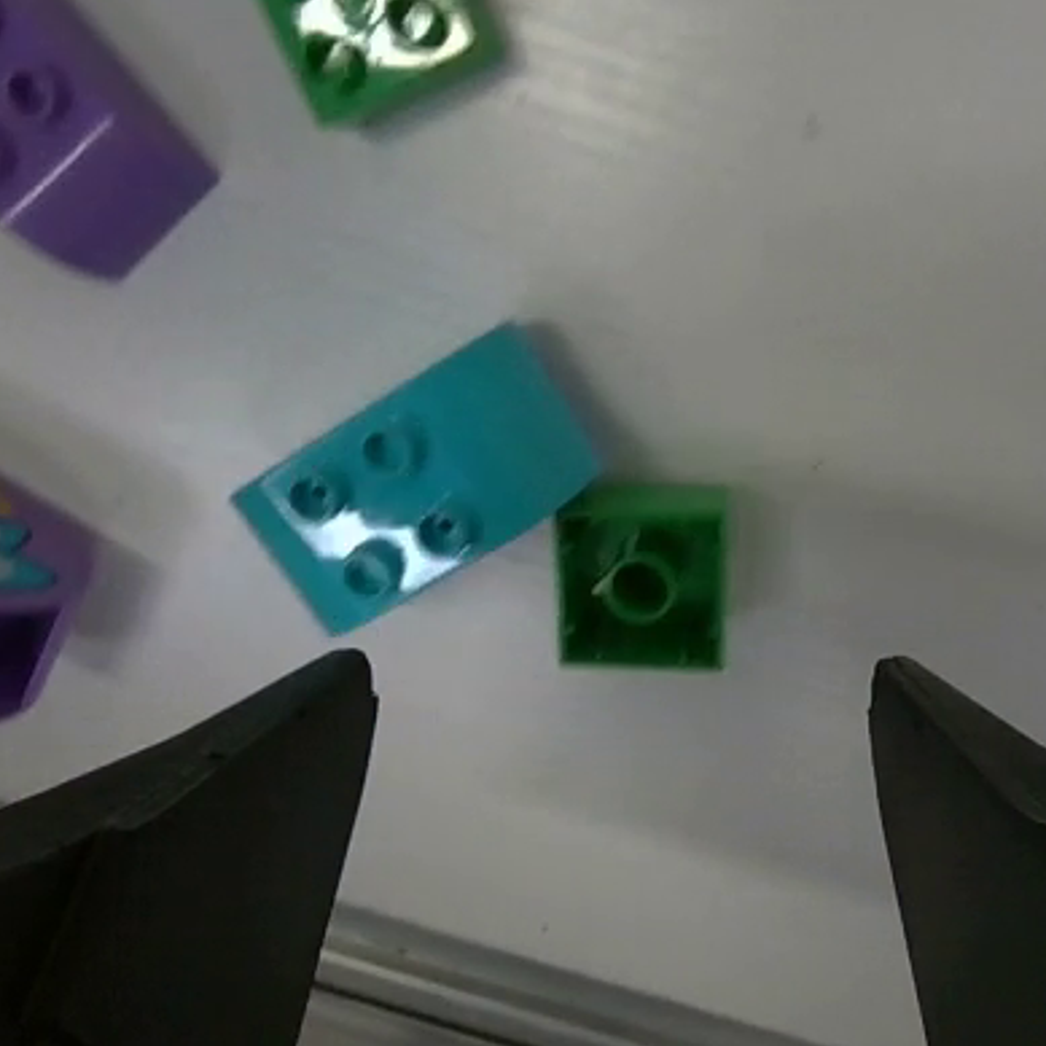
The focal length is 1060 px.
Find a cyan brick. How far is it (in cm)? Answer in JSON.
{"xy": [415, 477], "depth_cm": 17.5}
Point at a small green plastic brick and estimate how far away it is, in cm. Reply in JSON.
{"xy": [641, 579], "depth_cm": 20.1}
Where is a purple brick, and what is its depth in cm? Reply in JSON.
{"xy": [30, 90], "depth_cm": 17.9}
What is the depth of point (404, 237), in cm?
20.0
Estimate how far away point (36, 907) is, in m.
0.071
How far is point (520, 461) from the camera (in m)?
0.177
